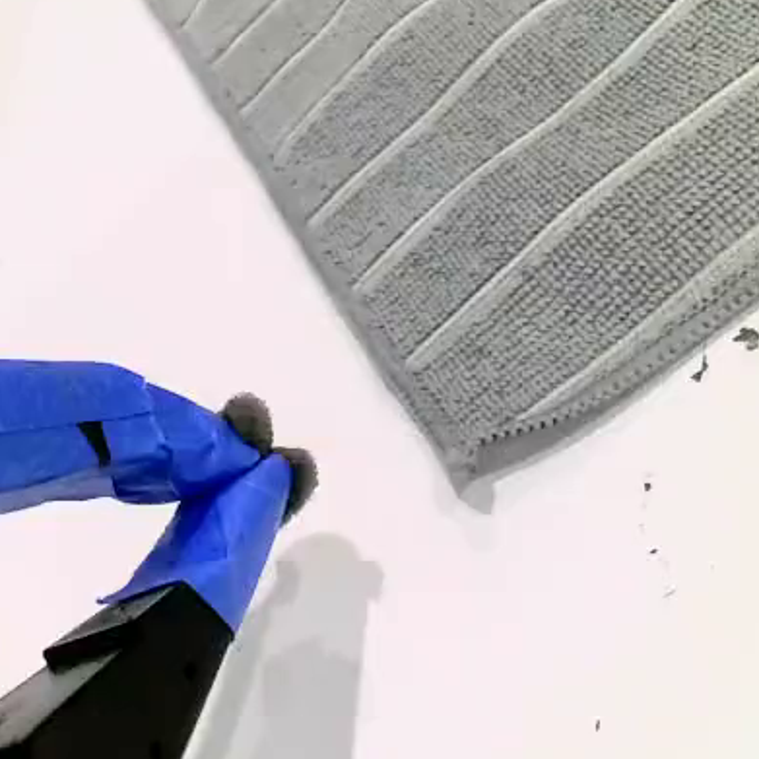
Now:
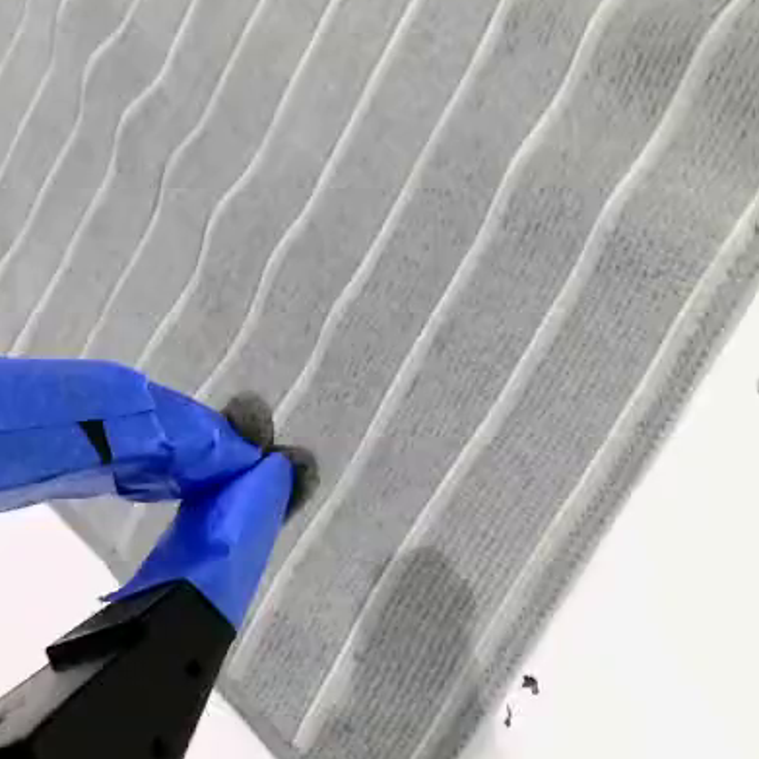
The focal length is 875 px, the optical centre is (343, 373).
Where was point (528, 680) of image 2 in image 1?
[745, 339]
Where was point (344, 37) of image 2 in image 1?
out of view
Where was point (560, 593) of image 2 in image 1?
out of view
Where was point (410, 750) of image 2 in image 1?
[549, 400]
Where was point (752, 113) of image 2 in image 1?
out of view
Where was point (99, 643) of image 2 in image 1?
on the gripper
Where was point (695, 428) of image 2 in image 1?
out of view
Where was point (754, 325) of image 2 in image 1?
out of view
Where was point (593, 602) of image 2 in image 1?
out of view
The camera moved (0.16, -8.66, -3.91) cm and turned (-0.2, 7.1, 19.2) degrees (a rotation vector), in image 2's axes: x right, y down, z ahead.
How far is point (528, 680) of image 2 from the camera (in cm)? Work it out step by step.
Match in image 1: (745, 339)
Lens distortion: small
Corrected for the turn = (745, 339) rotated by (0.2, -7.1, -19.2) degrees = (590, 231)
Disparity in y = 231 − 680 = -449 px
Pixels from centre = 231 − 373 = -142 px
Depth = (focal length × move down − pixels from centre × move ahead) / disparity = (875 × (-8.66) − (-142) × (-3.91)) / (-449) = (-7577.5 − 555.22) / (-449) = -8132.72 / (-449) = 18.1 cm
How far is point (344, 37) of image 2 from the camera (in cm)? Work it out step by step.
Match in image 1: out of view, so can't triangulate
Depth ≈ 22.8 cm
